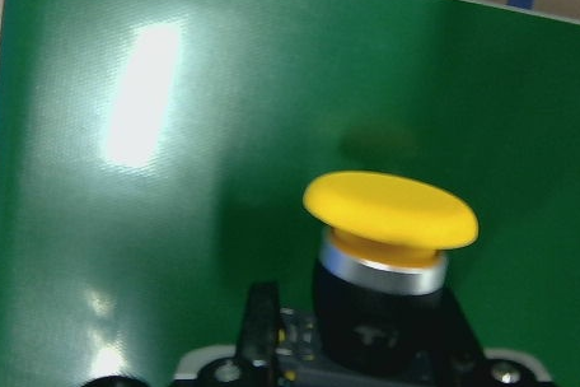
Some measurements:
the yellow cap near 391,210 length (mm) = 42
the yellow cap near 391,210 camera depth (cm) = 13.8
